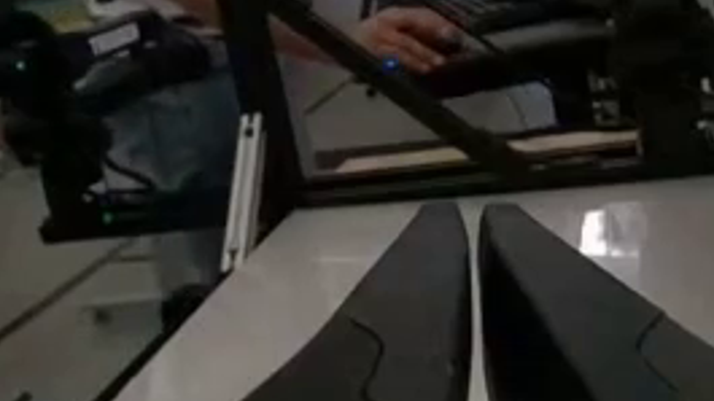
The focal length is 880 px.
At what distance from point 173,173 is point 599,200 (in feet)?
1.410

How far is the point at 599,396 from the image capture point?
6.4cm

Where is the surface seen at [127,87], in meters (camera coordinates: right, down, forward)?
(-0.212, -0.106, 0.813)

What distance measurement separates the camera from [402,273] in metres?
0.086

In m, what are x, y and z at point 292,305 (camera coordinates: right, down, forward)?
(-0.045, 0.073, 0.640)

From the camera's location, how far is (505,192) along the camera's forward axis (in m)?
0.764

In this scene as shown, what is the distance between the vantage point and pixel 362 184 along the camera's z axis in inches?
32.55

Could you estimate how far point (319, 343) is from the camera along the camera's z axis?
0.070 meters

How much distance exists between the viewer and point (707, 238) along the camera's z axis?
0.598 meters

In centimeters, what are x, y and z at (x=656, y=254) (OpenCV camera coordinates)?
(20.1, 3.5, 59.3)

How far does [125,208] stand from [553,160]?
422 mm

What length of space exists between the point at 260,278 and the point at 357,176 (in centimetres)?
18.4

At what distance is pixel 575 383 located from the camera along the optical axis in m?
0.068

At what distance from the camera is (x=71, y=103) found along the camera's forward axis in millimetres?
838

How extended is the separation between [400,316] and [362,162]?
804mm

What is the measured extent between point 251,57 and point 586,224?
0.319 metres

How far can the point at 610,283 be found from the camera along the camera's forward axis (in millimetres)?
83
